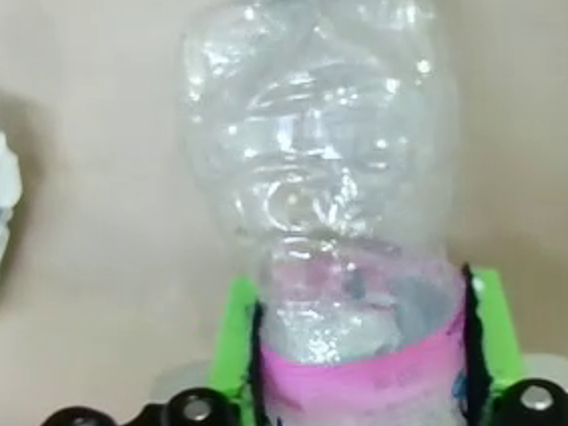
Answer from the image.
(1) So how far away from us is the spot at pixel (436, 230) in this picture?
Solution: ~13.2 cm
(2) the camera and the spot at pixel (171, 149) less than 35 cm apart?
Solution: yes
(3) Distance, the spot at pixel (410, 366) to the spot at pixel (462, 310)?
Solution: ~1.6 cm
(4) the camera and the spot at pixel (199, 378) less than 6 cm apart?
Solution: no
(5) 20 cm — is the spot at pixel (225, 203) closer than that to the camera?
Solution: yes
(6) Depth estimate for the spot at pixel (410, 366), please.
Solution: ~12.2 cm
